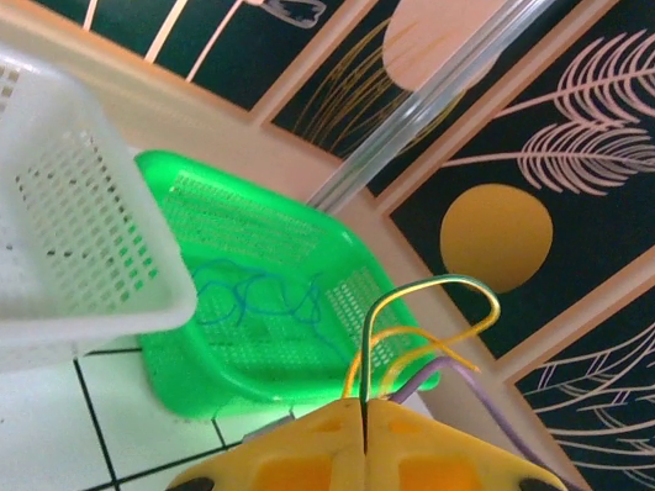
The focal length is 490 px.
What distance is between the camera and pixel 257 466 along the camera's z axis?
0.228 feet

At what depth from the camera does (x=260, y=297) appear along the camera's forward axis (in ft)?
1.931

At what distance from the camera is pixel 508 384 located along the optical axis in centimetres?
72.5

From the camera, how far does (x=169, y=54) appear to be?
1.829 ft

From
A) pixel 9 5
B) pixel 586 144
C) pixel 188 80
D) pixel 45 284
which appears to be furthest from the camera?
pixel 586 144

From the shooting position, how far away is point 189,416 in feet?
1.292

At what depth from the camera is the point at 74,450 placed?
321 mm

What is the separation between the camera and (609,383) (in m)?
0.652

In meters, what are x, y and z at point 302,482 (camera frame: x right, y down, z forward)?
(-0.004, 0.035, 0.072)

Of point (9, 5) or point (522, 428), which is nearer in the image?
point (9, 5)

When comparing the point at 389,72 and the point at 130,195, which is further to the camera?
the point at 389,72

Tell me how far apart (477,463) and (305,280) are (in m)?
0.629

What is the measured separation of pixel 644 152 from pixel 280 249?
0.525 meters

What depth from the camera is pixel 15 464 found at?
29.3cm

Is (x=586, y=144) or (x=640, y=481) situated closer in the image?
(x=640, y=481)

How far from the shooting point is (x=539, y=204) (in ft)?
2.406

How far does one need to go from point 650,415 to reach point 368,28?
2.119ft

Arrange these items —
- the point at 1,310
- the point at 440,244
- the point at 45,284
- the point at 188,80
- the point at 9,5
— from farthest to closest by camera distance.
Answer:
the point at 440,244 > the point at 188,80 > the point at 9,5 > the point at 45,284 > the point at 1,310

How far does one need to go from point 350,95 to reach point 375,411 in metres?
0.726

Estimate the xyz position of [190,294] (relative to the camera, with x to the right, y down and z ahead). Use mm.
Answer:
(-93, 33, 338)

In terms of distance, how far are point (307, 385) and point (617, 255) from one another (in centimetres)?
52.2

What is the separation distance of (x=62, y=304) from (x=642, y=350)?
0.686 m

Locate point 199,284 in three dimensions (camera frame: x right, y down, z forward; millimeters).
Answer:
(-135, 41, 523)
